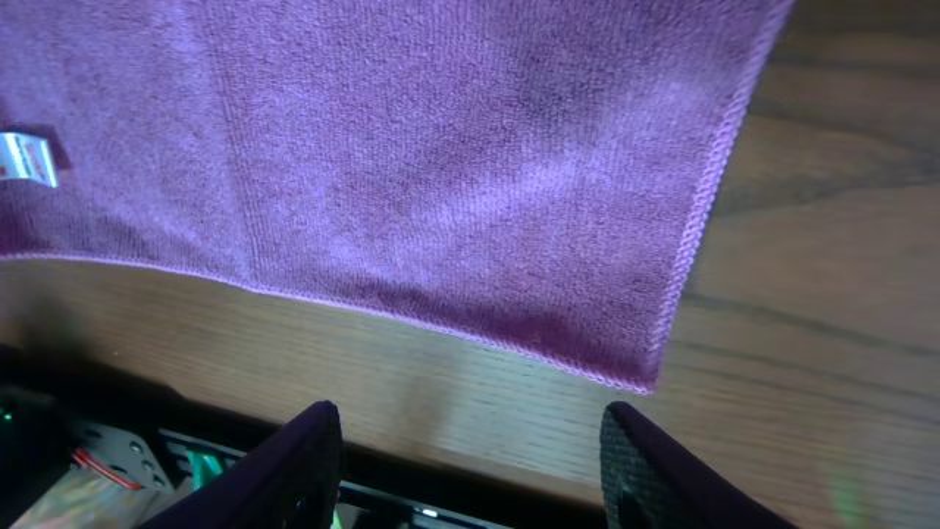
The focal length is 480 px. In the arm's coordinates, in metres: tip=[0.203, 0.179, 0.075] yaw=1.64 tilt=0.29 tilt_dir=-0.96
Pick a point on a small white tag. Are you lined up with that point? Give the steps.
Small white tag: at (24, 149)
Spot straight below the gripper: (528, 230)
Error right in the image: about -0.224 m
Error up in the image: about 0.009 m
Image right, in the arm's axes = (cos(yaw), sin(yaw)) = (cos(1.64), sin(1.64)) = (-0.069, 0.998)
Image up, in the arm's axes = (-sin(yaw), cos(yaw)) = (-0.998, -0.069)
Move = error right * image right + error up * image up = -0.224 * (-0.069, 0.998) + 0.009 * (-0.998, -0.069) = (0.006, -0.224) m
Goal = tip + move = (0.203, 0.179) + (0.006, -0.224) = (0.209, -0.045) m
Length of the move = sqrt(0.006^2 + (-0.224)^2) = 0.224 m
Lined up (within 0.02 m)? 0.224 >= 0.02, so no
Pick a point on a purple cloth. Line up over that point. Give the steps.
Purple cloth: at (435, 163)
Spot straight below the gripper: (528, 230)
Error right in the image: about -0.033 m
Error up in the image: about 0.021 m
Image right, in the arm's axes = (cos(yaw), sin(yaw)) = (cos(1.64), sin(1.64)) = (-0.069, 0.998)
Image up, in the arm's axes = (-sin(yaw), cos(yaw)) = (-0.998, -0.069)
Move = error right * image right + error up * image up = -0.033 * (-0.069, 0.998) + 0.021 * (-0.998, -0.069) = (-0.019, -0.034) m
Goal = tip + move = (0.203, 0.179) + (-0.019, -0.034) = (0.184, 0.145) m
Length of the move = sqrt((-0.019)^2 + (-0.034)^2) = 0.039 m
Lined up before the move (within 0.02 m)? 0.039 >= 0.02, so no
